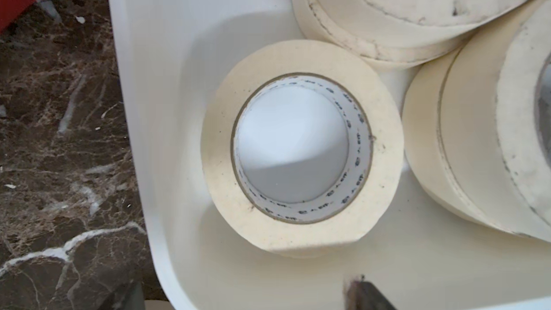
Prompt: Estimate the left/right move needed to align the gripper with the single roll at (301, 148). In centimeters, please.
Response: Something like 3.9 centimetres right.

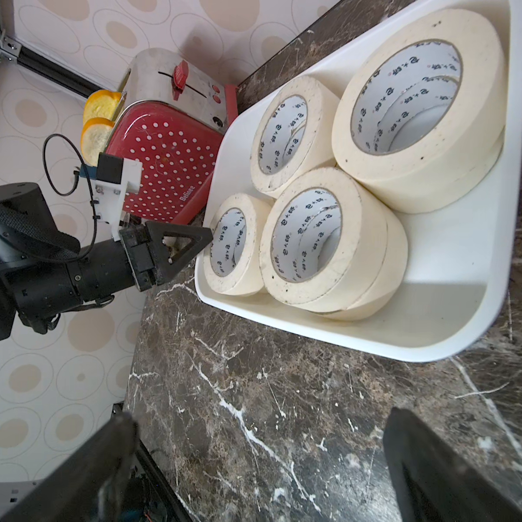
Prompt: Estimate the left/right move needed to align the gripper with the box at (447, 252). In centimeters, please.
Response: Something like 14.7 centimetres right.

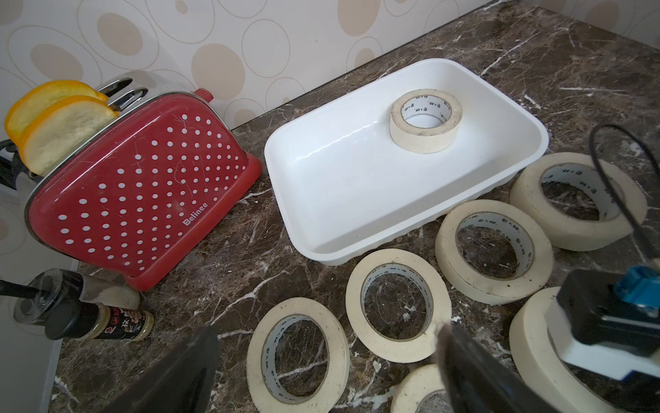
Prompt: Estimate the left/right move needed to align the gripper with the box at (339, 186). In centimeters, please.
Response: Something like 1.9 centimetres right.

